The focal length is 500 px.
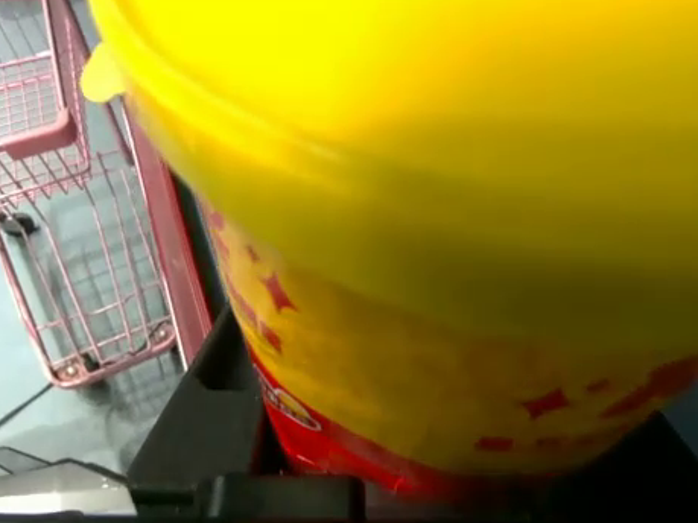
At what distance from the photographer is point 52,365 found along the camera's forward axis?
1.124m

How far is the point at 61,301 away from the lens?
1228 millimetres

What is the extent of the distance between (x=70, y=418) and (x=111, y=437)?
0.110m

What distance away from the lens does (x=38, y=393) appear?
3.771 feet

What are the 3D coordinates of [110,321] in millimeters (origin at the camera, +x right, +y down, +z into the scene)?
(-573, 145, 1201)

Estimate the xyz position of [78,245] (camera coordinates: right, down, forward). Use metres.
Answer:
(-0.710, -0.041, 1.311)

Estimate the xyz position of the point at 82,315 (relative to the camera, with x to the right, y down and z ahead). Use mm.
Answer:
(-631, 129, 1186)

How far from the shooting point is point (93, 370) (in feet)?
3.657

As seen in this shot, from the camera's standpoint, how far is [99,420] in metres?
1.134

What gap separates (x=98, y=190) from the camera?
1.395m

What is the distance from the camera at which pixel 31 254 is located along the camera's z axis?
1296mm

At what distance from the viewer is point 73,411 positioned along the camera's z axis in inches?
44.98

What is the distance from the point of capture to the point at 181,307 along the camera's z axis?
28.8cm
